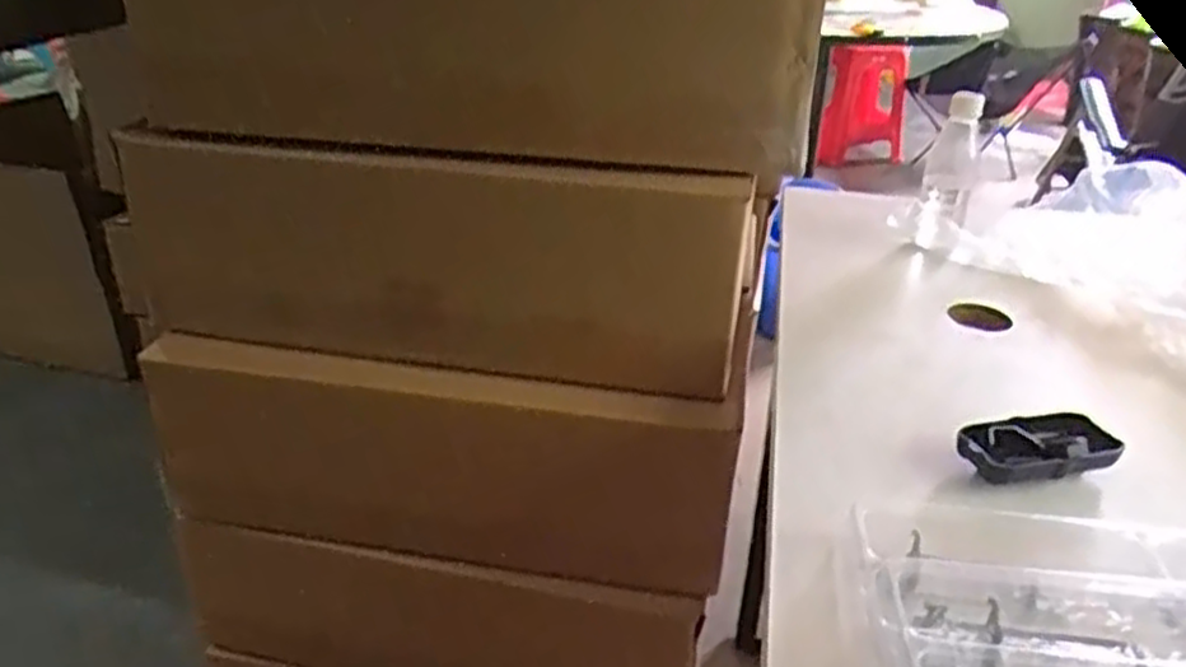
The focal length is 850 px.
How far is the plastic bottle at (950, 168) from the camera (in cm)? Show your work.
Opposite edges: (968, 91), (937, 223)
Physical size ≈ 15.2 cm
Size in pixels = √((968 - 937)² + (223 - 91)²) = 136 px
Depth = focal length × physical size / size in pixels = 850 × 15.2 / 136 = 95.0 cm
